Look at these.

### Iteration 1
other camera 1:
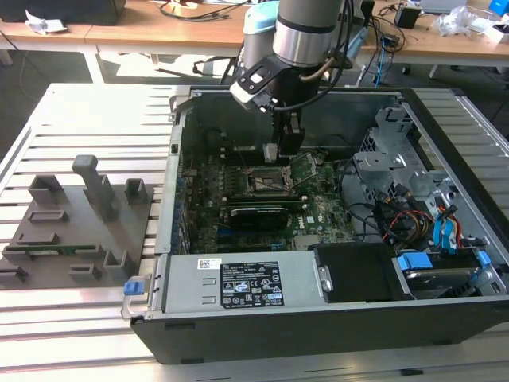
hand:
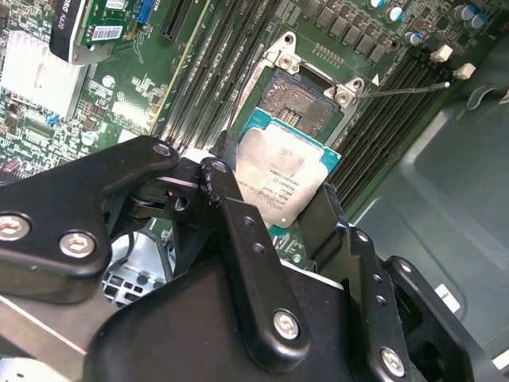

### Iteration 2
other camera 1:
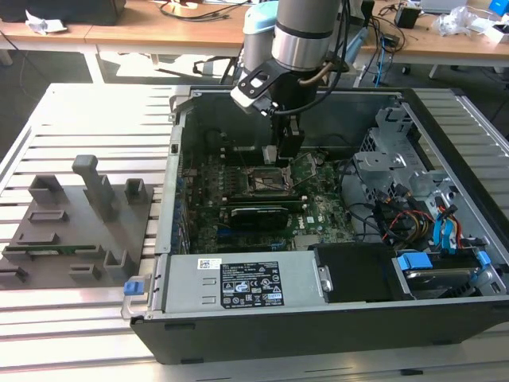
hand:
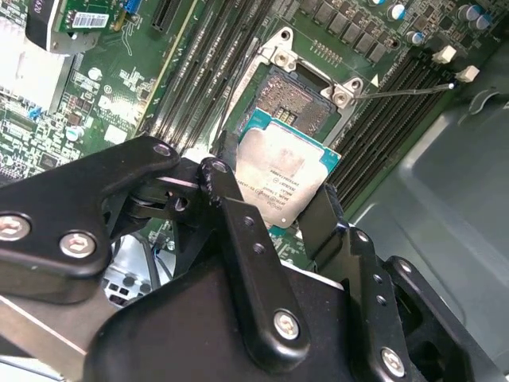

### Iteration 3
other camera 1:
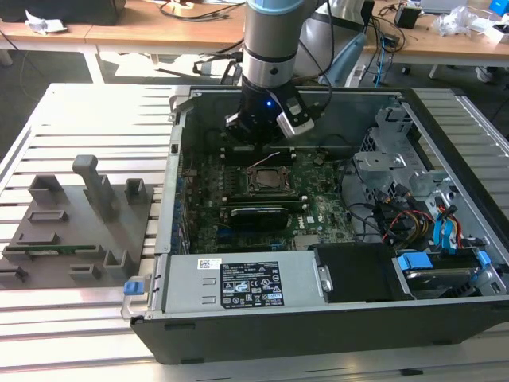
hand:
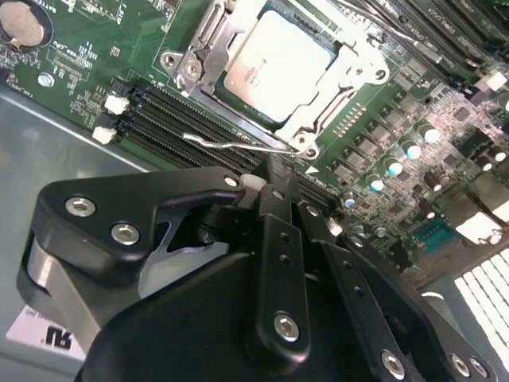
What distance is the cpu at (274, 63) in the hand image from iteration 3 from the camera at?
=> Estimated at 0.157 m.
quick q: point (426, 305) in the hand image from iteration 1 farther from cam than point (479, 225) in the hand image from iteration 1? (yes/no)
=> no
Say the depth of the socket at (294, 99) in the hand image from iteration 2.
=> Its depth is about 0.211 m.
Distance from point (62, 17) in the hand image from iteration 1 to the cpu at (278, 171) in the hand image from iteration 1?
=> Close to 0.116 m.
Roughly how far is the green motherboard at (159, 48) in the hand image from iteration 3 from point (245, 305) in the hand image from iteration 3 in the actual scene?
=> They're about 0.143 m apart.
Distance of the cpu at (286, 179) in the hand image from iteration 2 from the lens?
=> Looks like 0.148 m.
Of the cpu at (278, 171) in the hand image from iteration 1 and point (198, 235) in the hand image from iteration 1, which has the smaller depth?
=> Pretty sure it's point (198, 235) in the hand image from iteration 1.
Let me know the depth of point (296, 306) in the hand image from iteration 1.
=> Maybe 0.067 m.
